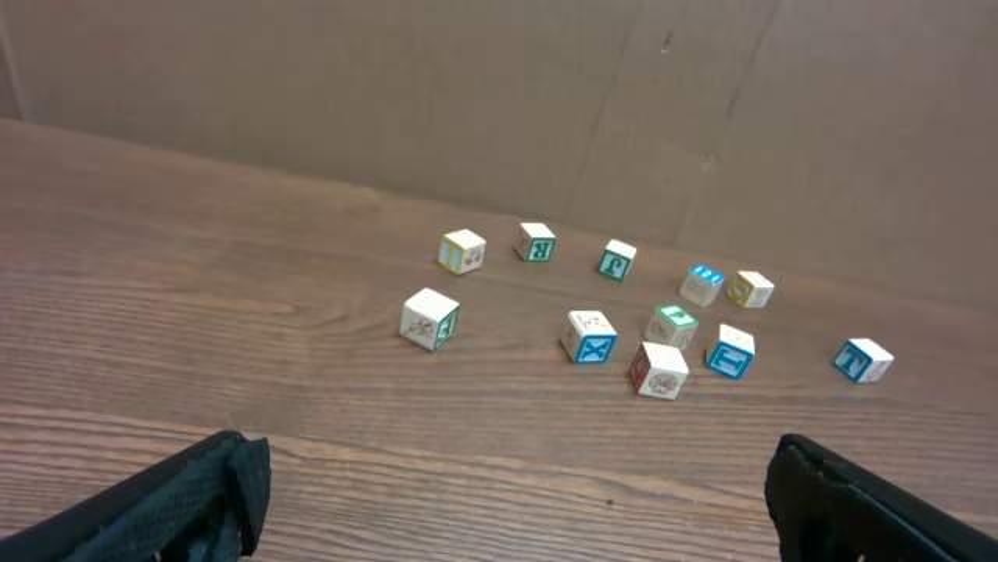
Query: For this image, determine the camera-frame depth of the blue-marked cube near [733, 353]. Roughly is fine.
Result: Its depth is about 42 centimetres.
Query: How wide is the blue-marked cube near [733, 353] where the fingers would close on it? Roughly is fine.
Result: The blue-marked cube near [733, 353]: about 3 centimetres.
